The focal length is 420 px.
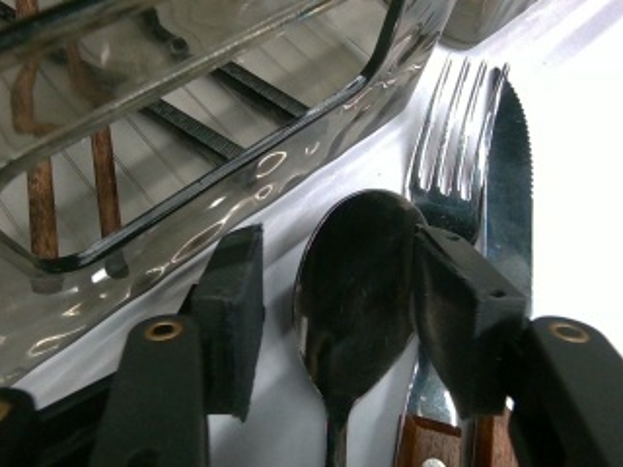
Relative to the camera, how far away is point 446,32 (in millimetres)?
157

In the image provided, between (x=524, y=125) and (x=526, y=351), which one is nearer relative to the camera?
(x=526, y=351)

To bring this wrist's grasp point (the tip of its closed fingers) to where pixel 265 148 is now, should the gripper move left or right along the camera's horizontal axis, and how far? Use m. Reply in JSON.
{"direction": "left", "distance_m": 0.017}

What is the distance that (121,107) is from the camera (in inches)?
2.18

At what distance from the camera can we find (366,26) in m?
0.16

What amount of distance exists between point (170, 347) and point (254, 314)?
0.072 ft

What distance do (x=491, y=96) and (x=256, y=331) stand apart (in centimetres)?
12.1

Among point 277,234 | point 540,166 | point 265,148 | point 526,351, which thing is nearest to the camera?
point 526,351

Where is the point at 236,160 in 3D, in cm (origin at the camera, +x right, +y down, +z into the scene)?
(-1.6, -1.6, 9.2)

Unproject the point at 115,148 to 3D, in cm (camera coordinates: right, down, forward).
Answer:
(-5.8, -2.5, 12.4)

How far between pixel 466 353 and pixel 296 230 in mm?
63

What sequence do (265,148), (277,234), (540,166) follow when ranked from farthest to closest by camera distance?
1. (540,166)
2. (277,234)
3. (265,148)

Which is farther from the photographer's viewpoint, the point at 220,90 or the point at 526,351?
the point at 220,90

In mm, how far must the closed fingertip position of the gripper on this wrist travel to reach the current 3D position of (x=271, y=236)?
20

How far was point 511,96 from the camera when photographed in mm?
151

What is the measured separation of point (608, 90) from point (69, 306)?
0.19 meters

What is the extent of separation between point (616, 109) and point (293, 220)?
0.423 feet

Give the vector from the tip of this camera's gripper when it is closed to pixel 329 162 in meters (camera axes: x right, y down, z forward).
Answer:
(-0.001, -0.030, 0.018)

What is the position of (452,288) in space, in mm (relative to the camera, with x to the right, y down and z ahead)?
(24, 9, 72)

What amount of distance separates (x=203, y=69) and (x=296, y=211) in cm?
6.6

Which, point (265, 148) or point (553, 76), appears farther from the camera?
point (553, 76)

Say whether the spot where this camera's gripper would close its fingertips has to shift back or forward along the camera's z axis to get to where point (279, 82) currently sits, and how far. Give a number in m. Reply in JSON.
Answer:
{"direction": "forward", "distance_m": 0.027}

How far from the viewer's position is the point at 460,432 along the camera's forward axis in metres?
0.10

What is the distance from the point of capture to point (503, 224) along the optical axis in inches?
4.99

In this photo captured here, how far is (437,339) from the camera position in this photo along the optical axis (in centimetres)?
7.8

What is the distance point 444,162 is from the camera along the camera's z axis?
0.14 metres

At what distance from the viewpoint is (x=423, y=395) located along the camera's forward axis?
102 millimetres
